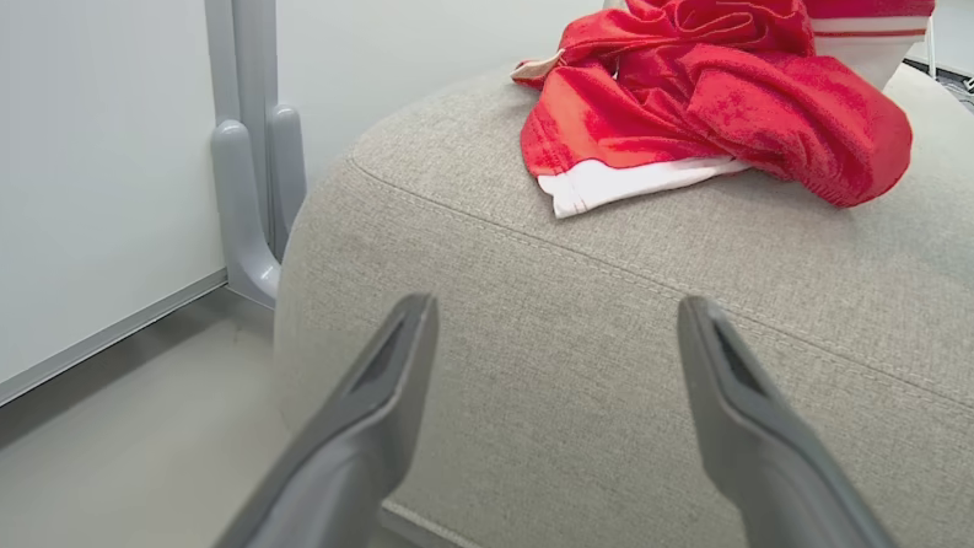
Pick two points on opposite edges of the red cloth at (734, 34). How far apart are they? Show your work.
True size ~ 21.0 cm
Endpoints: (561, 41), (921, 28)
Size in the image = sqrt((921 - 561)**2 + (41 - 28)**2) = 360 px
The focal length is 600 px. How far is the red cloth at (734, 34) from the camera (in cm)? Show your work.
Distance = focal length * true size / size in the image = 600 * 21.0 / 360 = 35.0 cm
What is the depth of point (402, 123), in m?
0.39
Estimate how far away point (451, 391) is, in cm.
33.1
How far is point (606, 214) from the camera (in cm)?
31.8
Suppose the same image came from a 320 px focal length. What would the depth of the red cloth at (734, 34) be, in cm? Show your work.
Distance = focal length * true size / size in the image = 320 * 21.0 / 360 = 18.7 cm
